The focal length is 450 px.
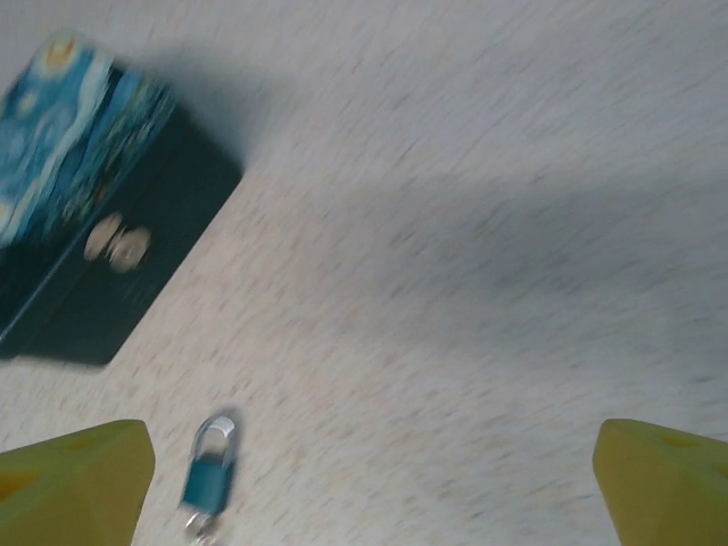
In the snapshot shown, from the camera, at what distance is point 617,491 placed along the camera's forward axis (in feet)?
0.286

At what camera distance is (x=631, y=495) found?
0.269 ft

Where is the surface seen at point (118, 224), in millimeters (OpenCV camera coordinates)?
(-134, -29, 240)

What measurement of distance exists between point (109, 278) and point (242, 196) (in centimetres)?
9.6

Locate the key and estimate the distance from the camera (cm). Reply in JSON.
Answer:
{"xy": [196, 524], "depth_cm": 23.9}

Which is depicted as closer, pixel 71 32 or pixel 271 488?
pixel 271 488

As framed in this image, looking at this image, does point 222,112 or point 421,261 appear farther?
point 222,112

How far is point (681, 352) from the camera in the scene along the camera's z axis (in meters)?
0.204

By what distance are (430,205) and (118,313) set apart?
0.199 metres

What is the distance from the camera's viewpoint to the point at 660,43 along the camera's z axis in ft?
0.830

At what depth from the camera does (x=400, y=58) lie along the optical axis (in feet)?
0.979

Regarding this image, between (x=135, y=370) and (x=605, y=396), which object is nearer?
(x=605, y=396)

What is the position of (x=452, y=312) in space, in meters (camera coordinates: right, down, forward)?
(0.046, 0.018, 0.238)

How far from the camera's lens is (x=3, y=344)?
218 mm

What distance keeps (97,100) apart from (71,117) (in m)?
0.019

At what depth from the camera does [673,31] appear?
25.3 centimetres

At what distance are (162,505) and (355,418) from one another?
0.123 metres

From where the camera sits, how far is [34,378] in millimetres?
299
